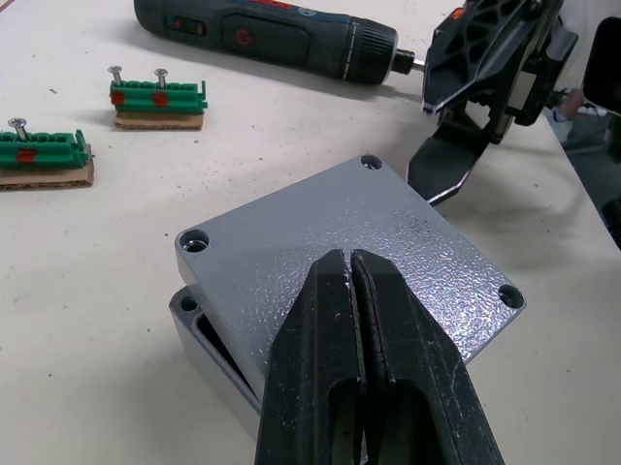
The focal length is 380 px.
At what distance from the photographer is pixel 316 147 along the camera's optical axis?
0.692 feet

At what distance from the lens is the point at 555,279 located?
18.7 centimetres

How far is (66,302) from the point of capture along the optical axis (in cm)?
13.7

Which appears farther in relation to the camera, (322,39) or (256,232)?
(322,39)

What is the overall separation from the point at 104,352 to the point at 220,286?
0.211ft

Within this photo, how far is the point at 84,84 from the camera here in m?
0.206

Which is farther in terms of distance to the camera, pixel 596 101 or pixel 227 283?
pixel 596 101

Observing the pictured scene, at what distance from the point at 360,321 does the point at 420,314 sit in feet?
0.038

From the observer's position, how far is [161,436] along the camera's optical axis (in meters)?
0.117

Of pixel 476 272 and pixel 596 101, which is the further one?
pixel 596 101

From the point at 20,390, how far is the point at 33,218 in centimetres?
7.1

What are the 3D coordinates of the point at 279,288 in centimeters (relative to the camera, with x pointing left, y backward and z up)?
(0.9, -10.0, -1.5)

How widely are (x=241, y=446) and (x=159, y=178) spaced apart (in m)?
0.121

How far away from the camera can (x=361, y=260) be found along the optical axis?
0.095 m

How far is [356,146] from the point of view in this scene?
0.715ft

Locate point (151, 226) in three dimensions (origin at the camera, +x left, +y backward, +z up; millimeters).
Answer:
(69, -163, 2)

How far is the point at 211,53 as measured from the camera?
242 mm
